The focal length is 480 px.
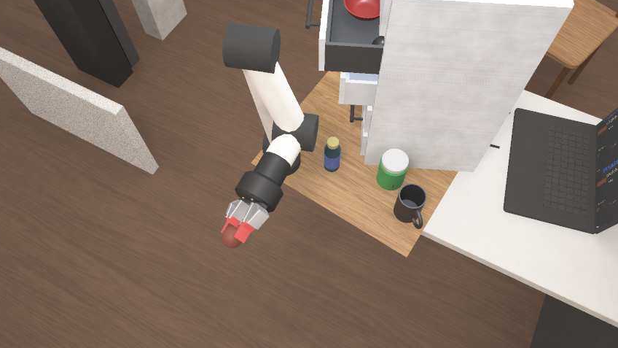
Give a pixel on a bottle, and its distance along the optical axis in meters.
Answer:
(331, 155), 1.230 meters

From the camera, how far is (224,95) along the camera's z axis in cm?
250.6

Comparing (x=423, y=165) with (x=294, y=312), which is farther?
(x=294, y=312)

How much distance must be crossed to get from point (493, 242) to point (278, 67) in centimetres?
73.5

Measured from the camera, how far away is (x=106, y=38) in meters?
2.300

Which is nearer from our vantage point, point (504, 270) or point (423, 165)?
point (504, 270)

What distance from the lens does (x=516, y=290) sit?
1.999 metres

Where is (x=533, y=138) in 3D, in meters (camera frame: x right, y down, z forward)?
(0.629, -0.100, 1.337)

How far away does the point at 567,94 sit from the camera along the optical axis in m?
2.485

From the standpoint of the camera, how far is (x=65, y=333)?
1939mm

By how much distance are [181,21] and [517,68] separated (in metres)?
2.257

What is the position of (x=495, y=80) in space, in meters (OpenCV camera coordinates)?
(0.380, -0.190, 0.972)

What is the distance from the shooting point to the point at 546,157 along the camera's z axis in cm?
130.6

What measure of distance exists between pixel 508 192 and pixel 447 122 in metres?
0.303

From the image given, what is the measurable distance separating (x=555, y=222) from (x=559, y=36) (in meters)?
1.202

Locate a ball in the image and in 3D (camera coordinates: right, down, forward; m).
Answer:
(229, 238), at (-0.141, 0.114, 0.854)

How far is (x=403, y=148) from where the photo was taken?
122.7 centimetres

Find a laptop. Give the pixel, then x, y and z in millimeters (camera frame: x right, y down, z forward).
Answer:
[576, 168], at (725, -14, 1287)

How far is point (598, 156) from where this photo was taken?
4.238ft

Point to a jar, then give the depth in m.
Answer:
(392, 169), 1.185 m
